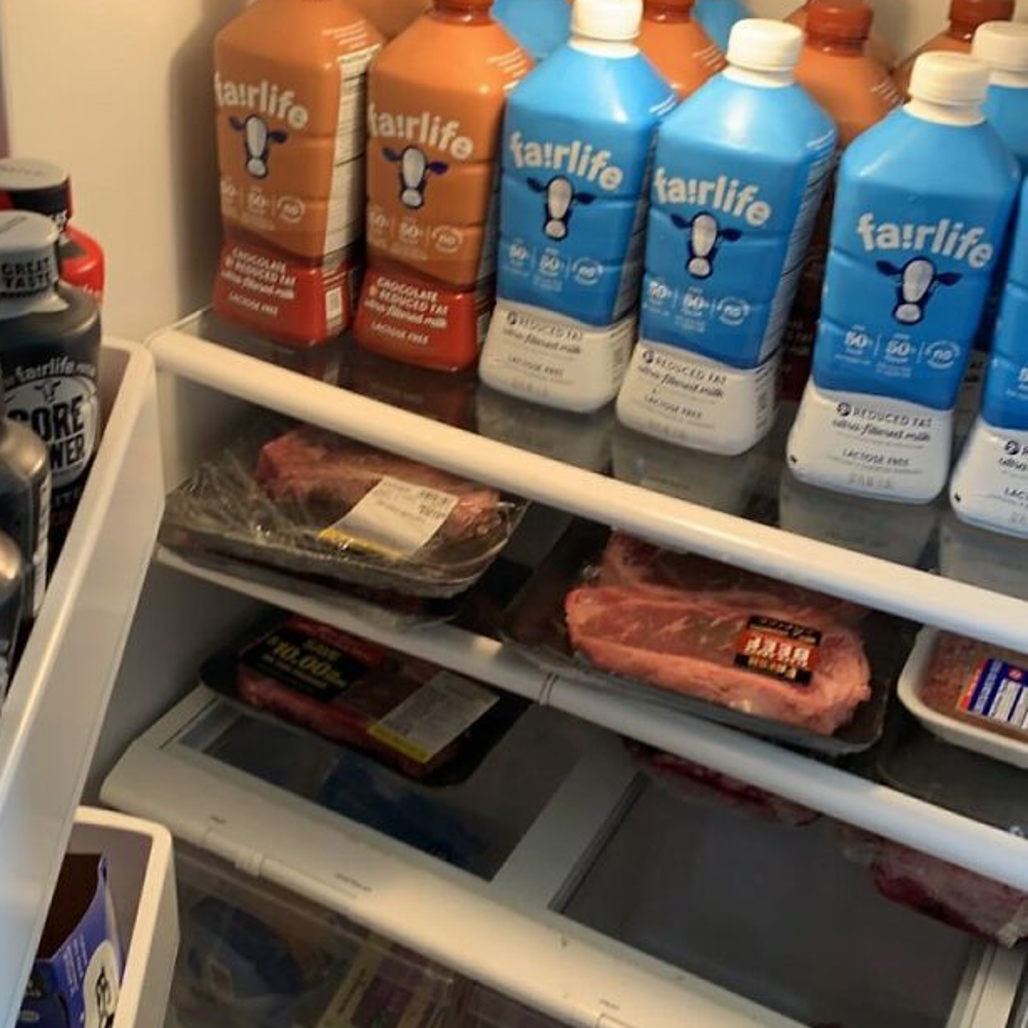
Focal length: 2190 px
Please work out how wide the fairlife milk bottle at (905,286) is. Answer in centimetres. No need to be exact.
approx. 9 centimetres
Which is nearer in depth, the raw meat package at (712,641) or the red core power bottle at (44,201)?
the red core power bottle
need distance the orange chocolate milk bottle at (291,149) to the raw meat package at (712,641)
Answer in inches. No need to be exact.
approx. 15 inches
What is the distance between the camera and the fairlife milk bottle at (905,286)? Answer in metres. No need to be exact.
approx. 1.18 metres
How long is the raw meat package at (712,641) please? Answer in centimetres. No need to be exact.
approx. 22 centimetres
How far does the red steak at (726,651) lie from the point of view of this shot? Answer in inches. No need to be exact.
approx. 49 inches
